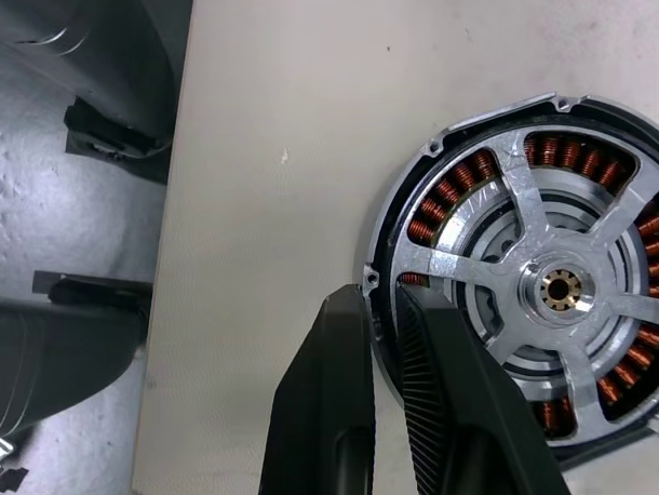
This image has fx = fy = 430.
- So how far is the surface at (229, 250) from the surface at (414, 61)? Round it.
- around 3 in
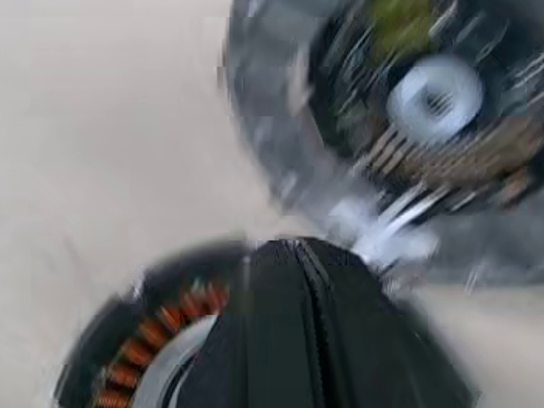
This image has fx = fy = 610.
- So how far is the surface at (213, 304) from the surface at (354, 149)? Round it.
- around 2 in
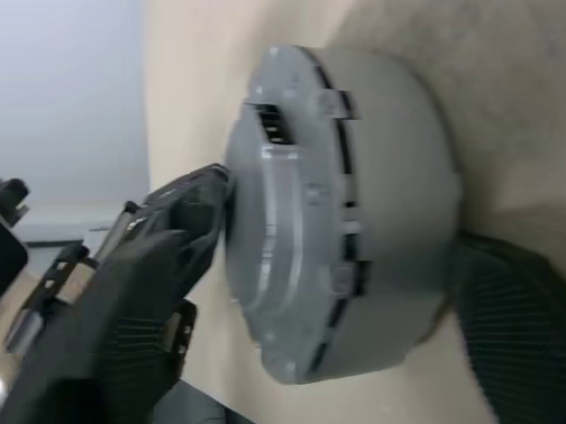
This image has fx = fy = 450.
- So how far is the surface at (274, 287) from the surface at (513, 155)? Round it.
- around 2 in
